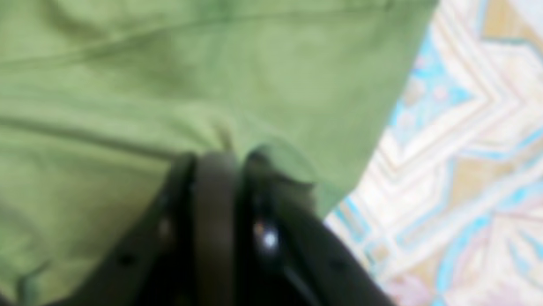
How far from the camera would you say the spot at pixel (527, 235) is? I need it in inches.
6.3 inches
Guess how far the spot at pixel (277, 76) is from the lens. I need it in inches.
6.3 inches
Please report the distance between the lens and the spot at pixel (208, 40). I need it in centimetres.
16.1 centimetres
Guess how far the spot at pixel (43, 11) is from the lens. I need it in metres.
0.172 metres
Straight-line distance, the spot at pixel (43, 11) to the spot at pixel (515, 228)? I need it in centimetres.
17.6 centimetres
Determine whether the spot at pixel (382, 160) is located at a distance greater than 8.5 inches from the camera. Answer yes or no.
no
